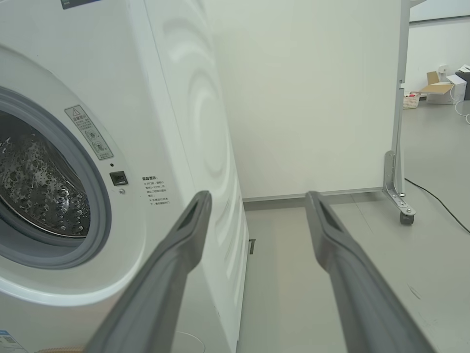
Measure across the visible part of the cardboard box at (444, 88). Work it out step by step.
Physical size ≈ 36.5 cm
Edge pixels: (426, 86), (464, 92)
Size in the image = √((464 - 426)² + (92 - 86)²) = 38 px
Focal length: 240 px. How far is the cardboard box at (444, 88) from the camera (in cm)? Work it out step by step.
Distance from the camera = focal length · physical size / size in the image = 240 · 36.5 / 38 = 230.5 cm
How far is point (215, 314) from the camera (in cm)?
44.7
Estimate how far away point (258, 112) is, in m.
0.819
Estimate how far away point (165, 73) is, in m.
0.319
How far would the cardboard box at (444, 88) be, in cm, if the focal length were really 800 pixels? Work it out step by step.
Distance from the camera = focal length · physical size / size in the image = 800 · 36.5 / 38 = 768.4 cm
